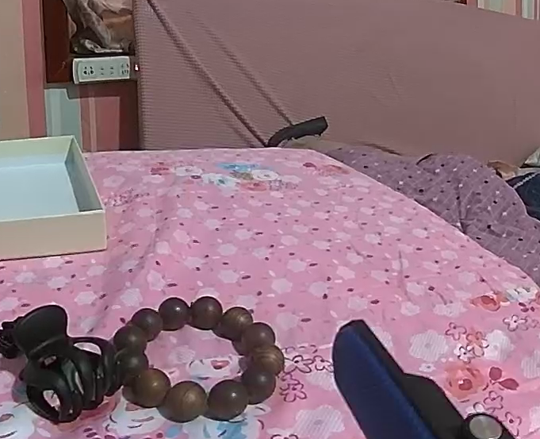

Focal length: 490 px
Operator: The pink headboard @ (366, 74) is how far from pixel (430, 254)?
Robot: 0.989 m
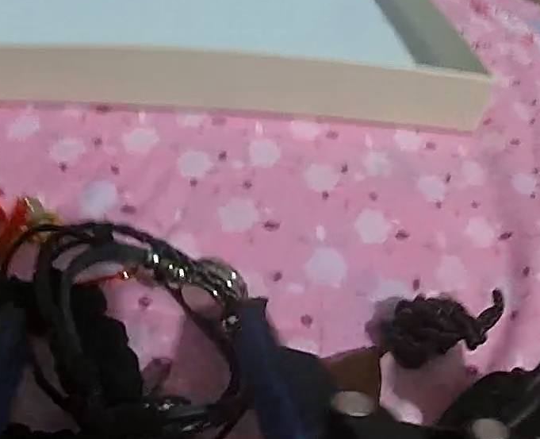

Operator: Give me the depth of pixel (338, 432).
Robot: 0.080 m
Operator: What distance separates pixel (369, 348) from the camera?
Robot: 0.149 m
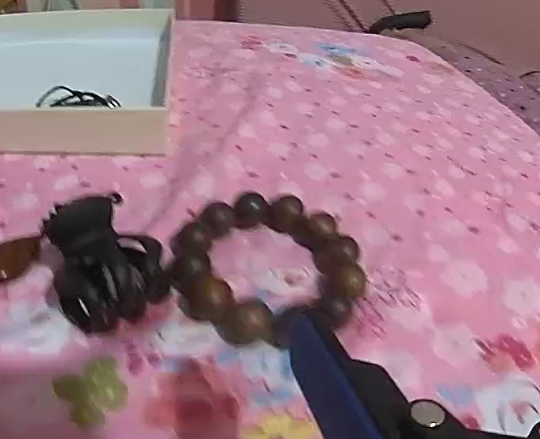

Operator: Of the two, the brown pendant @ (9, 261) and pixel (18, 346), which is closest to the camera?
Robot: pixel (18, 346)
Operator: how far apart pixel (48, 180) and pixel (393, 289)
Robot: 0.202 m
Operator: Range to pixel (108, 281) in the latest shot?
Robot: 0.180 m
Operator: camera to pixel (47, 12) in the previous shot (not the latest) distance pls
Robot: 0.254 m
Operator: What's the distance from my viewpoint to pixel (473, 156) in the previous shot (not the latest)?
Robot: 0.228 m
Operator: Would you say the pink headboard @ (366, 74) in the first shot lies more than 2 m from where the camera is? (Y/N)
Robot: N
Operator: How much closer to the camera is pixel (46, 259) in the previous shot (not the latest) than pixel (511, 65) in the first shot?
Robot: 1.386 m
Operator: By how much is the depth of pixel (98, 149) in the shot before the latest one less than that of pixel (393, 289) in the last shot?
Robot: 0.044 m
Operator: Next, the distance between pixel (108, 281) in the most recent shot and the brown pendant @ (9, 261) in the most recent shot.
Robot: 0.065 m
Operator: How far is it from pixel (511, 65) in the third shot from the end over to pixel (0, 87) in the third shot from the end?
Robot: 1.608 m
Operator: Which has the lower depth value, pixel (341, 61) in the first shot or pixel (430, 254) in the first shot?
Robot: pixel (430, 254) in the first shot
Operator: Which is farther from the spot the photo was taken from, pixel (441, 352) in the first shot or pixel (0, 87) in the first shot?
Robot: pixel (0, 87) in the first shot
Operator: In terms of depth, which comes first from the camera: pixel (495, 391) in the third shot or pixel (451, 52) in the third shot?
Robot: pixel (495, 391) in the third shot
